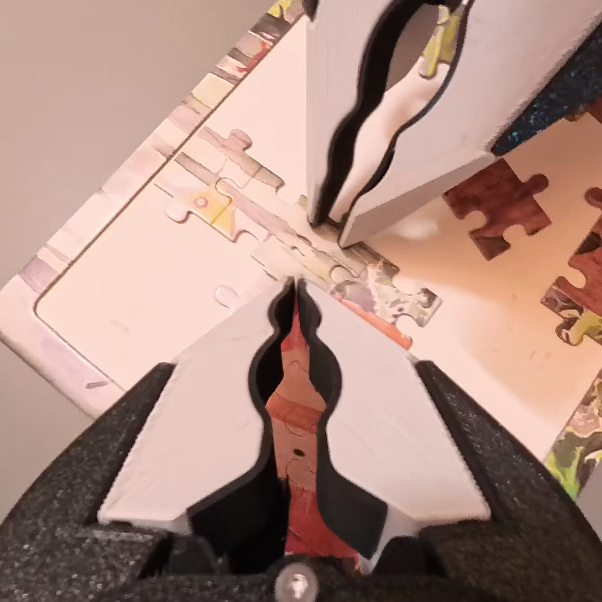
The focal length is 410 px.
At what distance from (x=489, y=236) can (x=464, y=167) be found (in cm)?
6.4

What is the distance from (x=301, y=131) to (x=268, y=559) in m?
0.168

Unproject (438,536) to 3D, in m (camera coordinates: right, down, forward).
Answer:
(0.021, 0.035, 0.059)

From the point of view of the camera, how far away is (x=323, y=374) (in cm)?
10.4

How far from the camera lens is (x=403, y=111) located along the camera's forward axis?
181 millimetres

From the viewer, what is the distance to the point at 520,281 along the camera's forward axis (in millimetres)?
163

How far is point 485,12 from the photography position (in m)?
0.094

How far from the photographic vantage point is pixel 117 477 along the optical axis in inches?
2.67

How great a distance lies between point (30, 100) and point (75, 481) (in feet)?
0.596

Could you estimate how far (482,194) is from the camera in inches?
6.76

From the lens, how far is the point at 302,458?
146 mm

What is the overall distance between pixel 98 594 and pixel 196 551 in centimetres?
1.3

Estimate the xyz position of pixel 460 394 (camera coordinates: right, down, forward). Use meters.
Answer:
(0.034, 0.020, 0.085)

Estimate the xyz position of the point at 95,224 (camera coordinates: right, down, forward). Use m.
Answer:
(-0.083, -0.030, 0.169)

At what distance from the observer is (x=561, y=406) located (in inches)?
5.94

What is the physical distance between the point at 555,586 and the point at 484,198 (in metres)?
0.149

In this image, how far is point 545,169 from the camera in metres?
0.174
